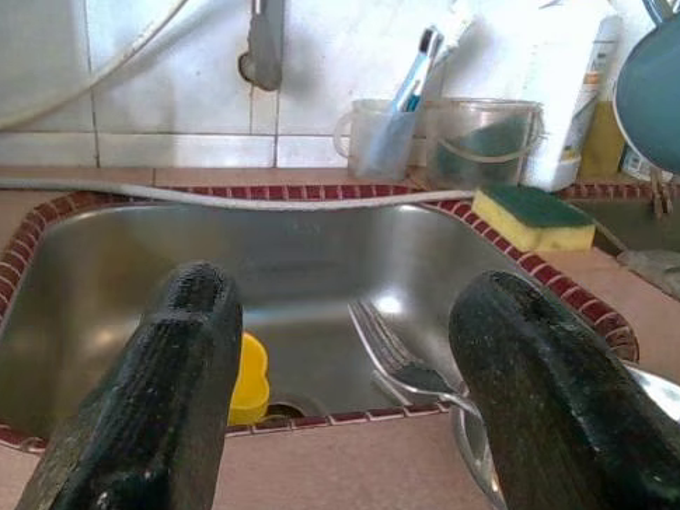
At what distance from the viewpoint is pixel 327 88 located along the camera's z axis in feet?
2.05

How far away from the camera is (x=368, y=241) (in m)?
0.61

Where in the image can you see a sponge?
[534,219]

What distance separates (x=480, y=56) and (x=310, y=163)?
0.762 feet

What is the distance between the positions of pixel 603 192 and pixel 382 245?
0.29 m

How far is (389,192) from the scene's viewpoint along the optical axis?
2.008 feet

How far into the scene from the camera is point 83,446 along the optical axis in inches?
2.31

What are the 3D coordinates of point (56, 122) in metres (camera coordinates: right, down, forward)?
(-0.288, -0.135, 0.553)

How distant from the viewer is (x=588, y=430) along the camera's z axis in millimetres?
65

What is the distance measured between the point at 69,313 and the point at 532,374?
0.49 metres

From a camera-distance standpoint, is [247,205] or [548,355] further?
[247,205]

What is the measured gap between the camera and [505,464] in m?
0.09

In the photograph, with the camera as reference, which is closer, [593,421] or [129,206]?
[593,421]

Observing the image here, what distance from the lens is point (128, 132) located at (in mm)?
580

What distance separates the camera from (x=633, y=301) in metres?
0.43

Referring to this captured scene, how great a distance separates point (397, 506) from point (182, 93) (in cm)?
47.9

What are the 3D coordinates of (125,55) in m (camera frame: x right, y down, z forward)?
(-0.207, -0.192, 0.528)

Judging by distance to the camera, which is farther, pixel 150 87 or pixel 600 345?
pixel 150 87
